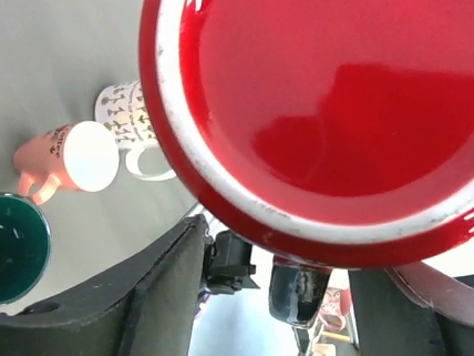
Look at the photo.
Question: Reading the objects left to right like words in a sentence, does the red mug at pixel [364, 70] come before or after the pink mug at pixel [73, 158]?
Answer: after

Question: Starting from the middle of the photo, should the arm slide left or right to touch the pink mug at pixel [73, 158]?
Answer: left

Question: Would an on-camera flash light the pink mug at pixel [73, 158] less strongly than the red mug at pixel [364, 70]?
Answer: yes

